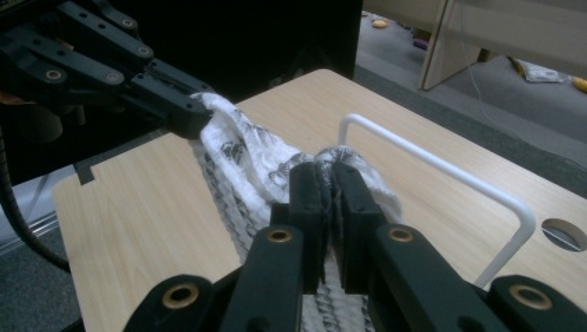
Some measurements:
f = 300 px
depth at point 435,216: 40.5 centimeters
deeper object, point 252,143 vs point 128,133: point 128,133
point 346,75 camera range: 149.7 centimeters
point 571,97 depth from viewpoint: 164.2 centimeters
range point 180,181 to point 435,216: 37.7 centimeters
